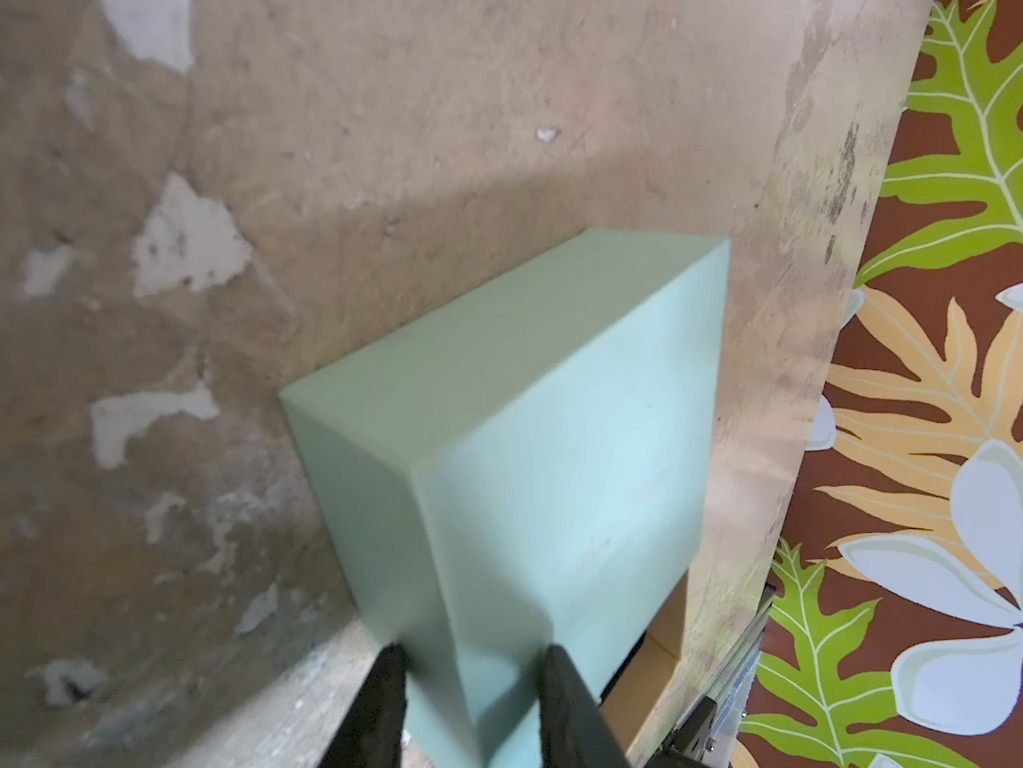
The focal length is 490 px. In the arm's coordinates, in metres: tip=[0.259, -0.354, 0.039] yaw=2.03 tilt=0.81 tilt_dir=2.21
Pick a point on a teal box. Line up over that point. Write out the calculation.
Teal box: at (504, 440)
Spot straight below the gripper: (476, 678)
Gap right in the picture ≈ -0.006 m, ignoring height (the point only appears right of the landing spot because of the viewpoint)
Gap up in the picture ≈ 0.052 m
Picture right, in the arm's axes = (cos(yaw), sin(yaw)) = (cos(2.03), sin(2.03)) = (-0.443, 0.896)
Picture up, in the arm's axes = (-sin(yaw), cos(yaw)) = (-0.896, -0.443)
Move = gap right · picture right + gap up · picture up = -0.006 · (-0.443, 0.896) + 0.052 · (-0.896, -0.443) = (-0.044, -0.028) m
Goal = tip + move = (0.259, -0.354) + (-0.044, -0.028) = (0.215, -0.382) m
Distance to move = √((-0.044)² + (-0.028)²) = 0.052 m
Lined up already (within 0.02 m)? 0.052 ≥ 0.02, so no
